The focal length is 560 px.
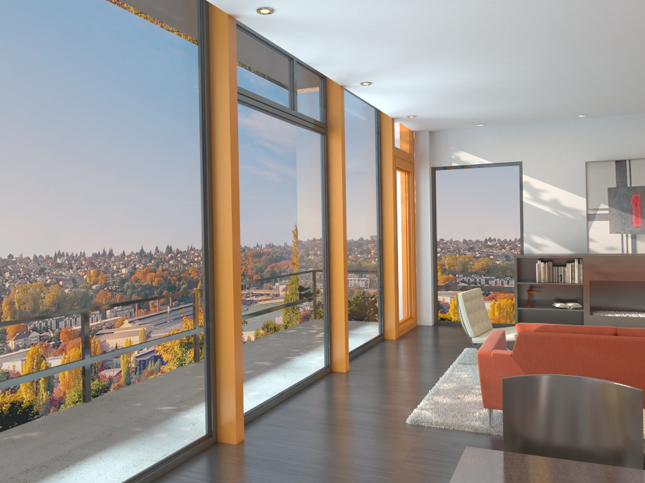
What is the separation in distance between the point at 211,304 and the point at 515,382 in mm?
2485

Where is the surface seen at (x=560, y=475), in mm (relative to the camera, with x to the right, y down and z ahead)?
(800, 804, 1875)

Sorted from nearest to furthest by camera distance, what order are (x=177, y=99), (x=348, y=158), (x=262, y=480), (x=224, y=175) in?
(x=262, y=480), (x=177, y=99), (x=224, y=175), (x=348, y=158)

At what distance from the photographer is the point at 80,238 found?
3045 millimetres

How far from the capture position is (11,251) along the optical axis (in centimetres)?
267

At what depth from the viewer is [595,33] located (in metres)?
4.60

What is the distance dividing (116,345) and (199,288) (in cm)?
86

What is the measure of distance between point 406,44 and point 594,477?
385 centimetres

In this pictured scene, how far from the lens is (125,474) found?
10.9ft

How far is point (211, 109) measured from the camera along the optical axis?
413 cm

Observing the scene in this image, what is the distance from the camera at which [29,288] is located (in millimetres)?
2752

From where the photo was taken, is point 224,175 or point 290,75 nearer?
point 224,175

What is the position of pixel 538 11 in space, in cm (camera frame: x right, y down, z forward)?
(159, -166, 412)

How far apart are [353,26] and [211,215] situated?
184cm

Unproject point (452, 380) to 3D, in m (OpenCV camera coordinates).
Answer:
(1.30, 1.44, 5.57)

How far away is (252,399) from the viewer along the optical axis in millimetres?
4687

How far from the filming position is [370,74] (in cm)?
570

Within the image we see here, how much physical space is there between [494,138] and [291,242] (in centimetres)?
475

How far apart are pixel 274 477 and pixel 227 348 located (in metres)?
1.00

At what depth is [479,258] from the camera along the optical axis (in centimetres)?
891

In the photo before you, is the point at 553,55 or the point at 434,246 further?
the point at 434,246

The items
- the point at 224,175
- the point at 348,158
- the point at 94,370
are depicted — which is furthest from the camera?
the point at 348,158

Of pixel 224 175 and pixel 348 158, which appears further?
pixel 348 158
